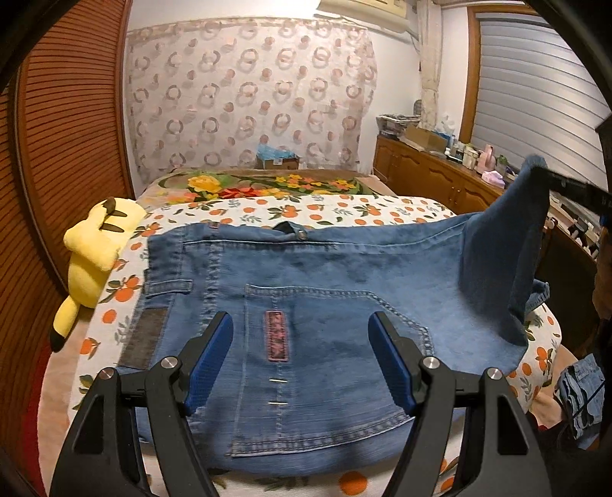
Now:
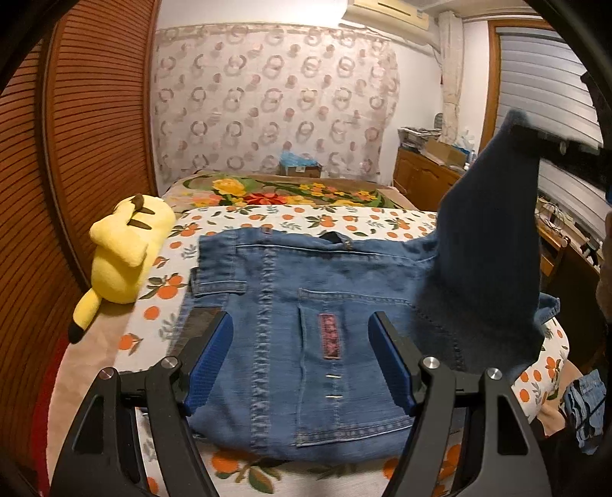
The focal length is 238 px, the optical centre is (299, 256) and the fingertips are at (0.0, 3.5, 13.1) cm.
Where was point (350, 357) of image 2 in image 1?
[298, 359]
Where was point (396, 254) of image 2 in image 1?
[360, 242]
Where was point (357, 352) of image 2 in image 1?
[307, 353]
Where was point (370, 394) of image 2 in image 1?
[319, 401]
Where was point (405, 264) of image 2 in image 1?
[370, 252]
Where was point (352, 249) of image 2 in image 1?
[307, 239]
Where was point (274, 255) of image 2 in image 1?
[220, 250]
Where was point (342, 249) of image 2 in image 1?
[295, 239]
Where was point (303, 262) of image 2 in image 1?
[251, 256]
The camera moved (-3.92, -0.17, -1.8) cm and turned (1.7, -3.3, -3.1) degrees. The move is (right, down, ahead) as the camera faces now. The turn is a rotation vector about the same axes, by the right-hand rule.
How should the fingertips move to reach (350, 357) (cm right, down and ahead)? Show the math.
In image 1: (298, 359)
Lens distortion: too large to triangulate
Depth ~ 18.7 cm
Right of the camera ~ 4.4 cm
Down from the camera ~ 8.6 cm
From the fingertips = (right, down, depth) - fingertips = (4.4, 8.6, 18.7) - (0.0, 3.5, 13.1) = (4.4, 5.1, 5.6) cm
Is that point where the fingertips would close? no
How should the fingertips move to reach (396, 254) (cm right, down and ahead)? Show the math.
In image 1: (360, 242)
Lens distortion: too large to triangulate
Depth ~ 28.9 cm
Right of the camera ~ 12.4 cm
Down from the camera ~ -0.3 cm
From the fingertips = (right, down, depth) - fingertips = (12.4, -0.3, 28.9) - (0.0, 3.5, 13.1) = (12.4, -3.8, 15.8) cm
Is that point where the fingertips would close? no
